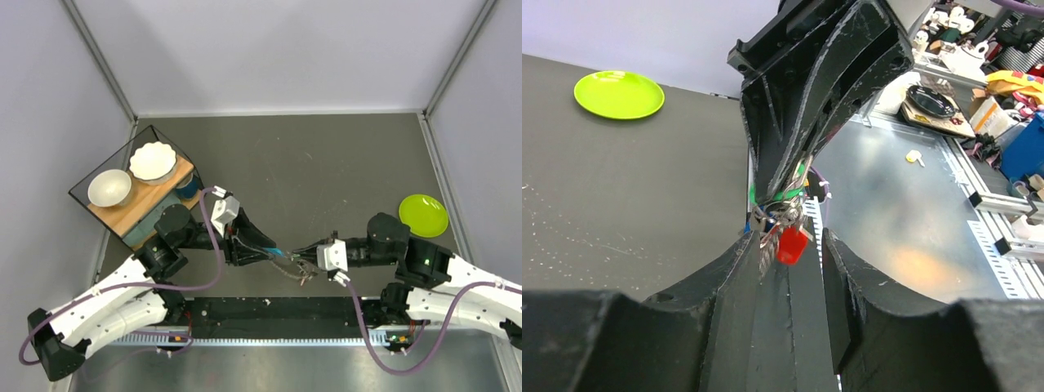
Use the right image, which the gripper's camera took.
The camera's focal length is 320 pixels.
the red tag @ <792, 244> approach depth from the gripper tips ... 2.1 cm
